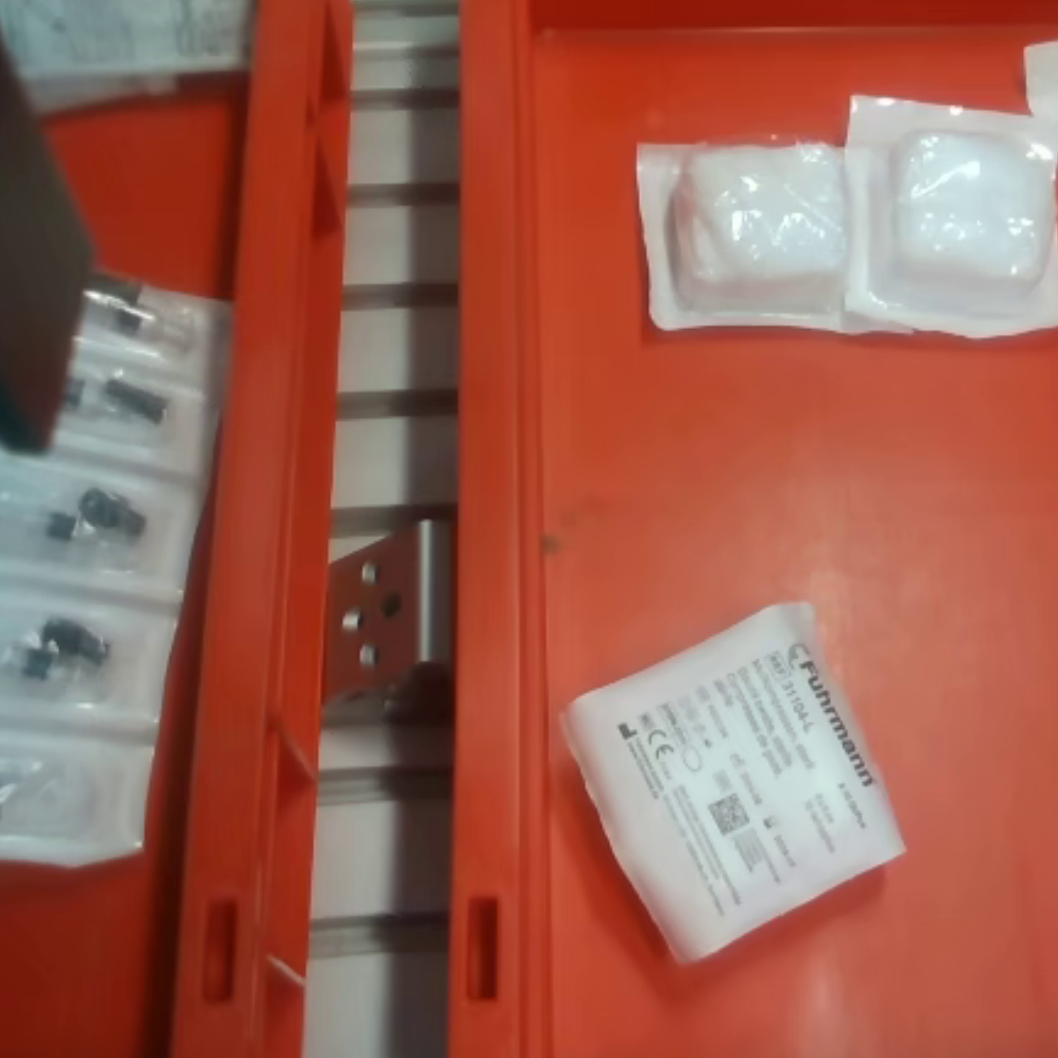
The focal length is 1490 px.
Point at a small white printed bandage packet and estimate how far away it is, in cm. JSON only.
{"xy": [731, 775], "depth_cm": 38.5}
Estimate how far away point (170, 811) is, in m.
0.40
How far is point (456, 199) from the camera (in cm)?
49.6
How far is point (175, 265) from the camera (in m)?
0.48
